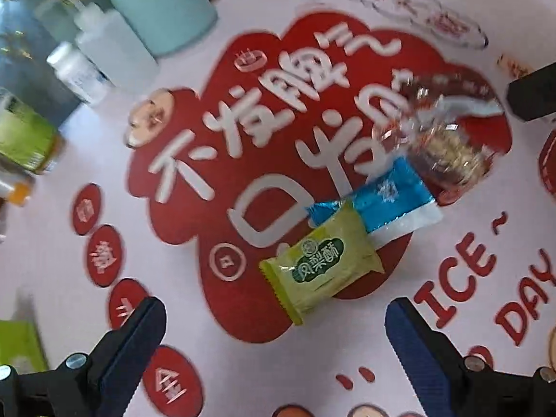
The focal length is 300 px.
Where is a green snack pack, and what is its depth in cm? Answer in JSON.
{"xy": [320, 261], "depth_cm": 17.1}
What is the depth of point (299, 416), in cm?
16.3
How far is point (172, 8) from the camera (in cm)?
27.1
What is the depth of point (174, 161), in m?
0.260
